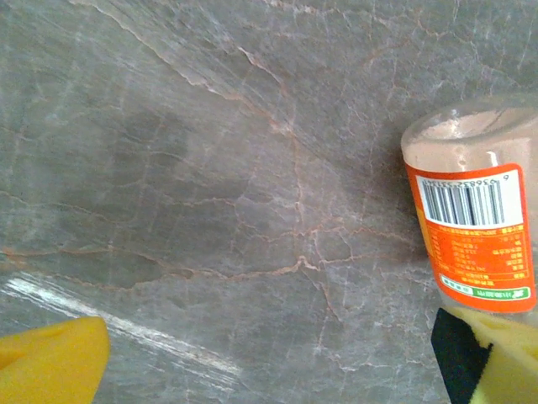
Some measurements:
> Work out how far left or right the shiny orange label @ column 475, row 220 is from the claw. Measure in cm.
8.3 cm right or so.
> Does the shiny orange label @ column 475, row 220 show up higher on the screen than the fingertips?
Yes.
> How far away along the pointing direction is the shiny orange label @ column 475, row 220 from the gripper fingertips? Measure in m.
Around 0.048 m to go.
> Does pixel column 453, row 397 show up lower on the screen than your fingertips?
Yes.
